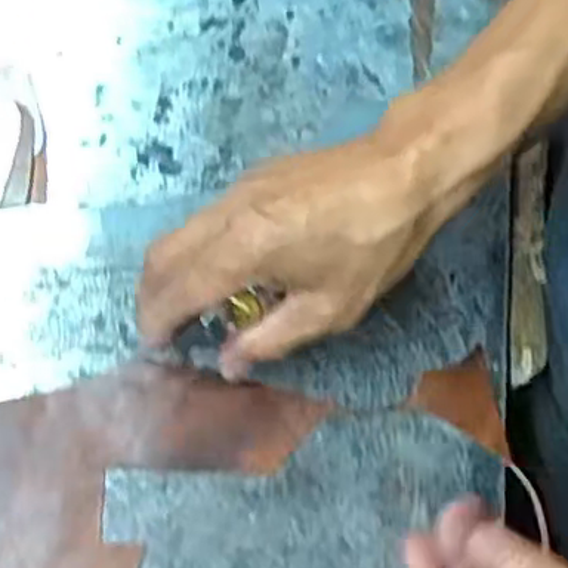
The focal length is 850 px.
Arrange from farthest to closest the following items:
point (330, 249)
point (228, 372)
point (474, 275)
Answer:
point (474, 275) > point (228, 372) > point (330, 249)

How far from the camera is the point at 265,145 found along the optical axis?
1.491ft

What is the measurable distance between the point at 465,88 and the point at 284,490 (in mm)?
202

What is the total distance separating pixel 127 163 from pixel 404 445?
203 mm

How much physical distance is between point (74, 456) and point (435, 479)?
176mm

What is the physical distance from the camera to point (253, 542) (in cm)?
40.8

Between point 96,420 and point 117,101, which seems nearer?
point 96,420

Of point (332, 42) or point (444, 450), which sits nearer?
point (444, 450)

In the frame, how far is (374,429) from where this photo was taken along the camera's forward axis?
0.427 metres

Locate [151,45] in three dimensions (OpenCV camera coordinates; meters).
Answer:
(-0.073, -0.131, 0.464)

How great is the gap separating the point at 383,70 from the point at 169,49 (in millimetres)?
116

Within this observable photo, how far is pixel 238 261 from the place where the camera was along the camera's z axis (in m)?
0.345

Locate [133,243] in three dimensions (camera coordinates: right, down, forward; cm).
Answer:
(-7.7, -2.1, 43.2)

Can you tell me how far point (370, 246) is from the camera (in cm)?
34.6

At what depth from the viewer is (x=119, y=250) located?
43.2cm

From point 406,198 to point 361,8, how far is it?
0.175m

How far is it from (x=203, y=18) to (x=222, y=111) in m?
0.056

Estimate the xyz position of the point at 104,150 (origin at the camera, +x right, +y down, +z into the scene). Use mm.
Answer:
(-96, -72, 449)

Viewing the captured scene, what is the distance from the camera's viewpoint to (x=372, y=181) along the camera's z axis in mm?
350

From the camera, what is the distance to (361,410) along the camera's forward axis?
42.8cm

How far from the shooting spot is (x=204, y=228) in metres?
0.365

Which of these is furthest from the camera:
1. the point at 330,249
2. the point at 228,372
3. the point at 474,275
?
the point at 474,275
